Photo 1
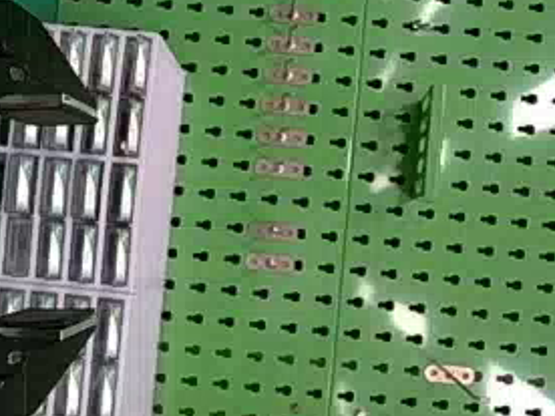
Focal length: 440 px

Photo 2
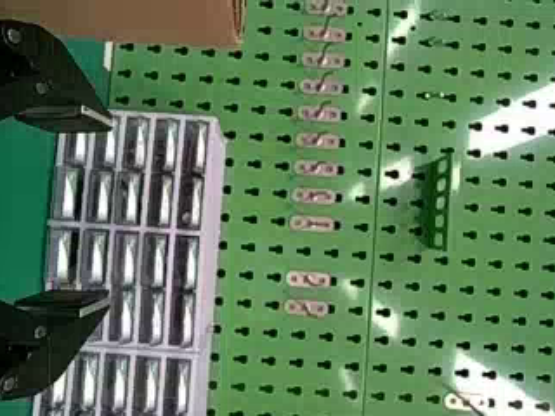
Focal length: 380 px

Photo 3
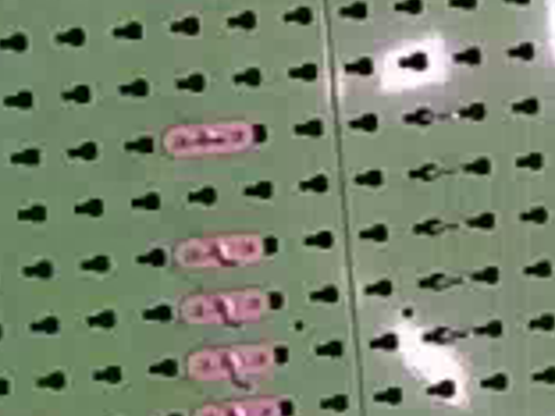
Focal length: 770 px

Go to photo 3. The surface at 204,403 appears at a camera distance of 0.779 m.
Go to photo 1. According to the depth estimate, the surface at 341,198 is 0.805 m from the camera.
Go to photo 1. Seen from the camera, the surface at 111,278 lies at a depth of 0.609 m.
